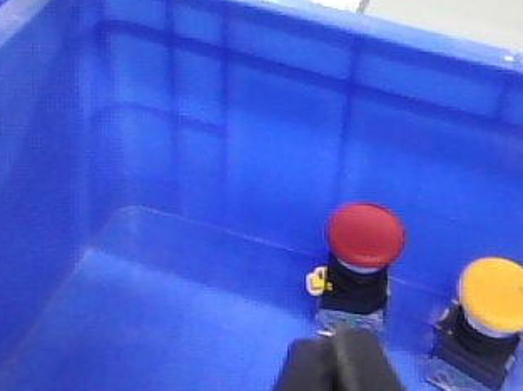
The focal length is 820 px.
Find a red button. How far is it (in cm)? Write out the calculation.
Position in the image: (366, 236)
Opposite edges: (327, 225), (403, 244)
Span in pixels = √((403 - 327)² + (244 - 225)²) = 78 px
Physical span ≈ 3.7 cm
Distance = focal length · physical span / span in pixels = 820 · 3.7 / 78 = 38.9 cm
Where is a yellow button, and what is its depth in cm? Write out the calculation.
Position in the image: (500, 294)
Opposite edges: (501, 258), (501, 335)
Span in pixels = 335 - 258 = 77 px
Physical span ≈ 3.6 cm
Distance = focal length · physical span / span in pixels = 820 · 3.6 / 77 = 38.3 cm
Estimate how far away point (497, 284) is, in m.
0.364
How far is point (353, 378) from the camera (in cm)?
9.8
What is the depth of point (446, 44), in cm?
35.6
